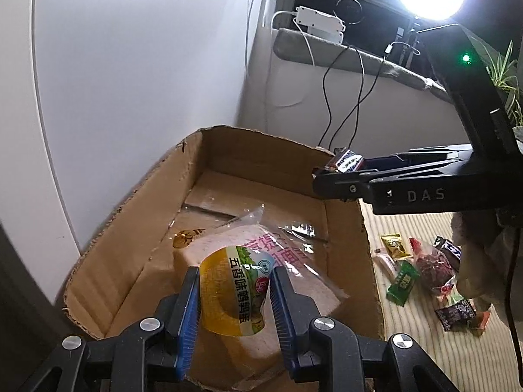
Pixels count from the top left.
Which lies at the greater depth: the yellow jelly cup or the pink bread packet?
the pink bread packet

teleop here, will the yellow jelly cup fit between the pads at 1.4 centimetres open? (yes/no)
no

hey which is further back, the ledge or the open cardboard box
the ledge

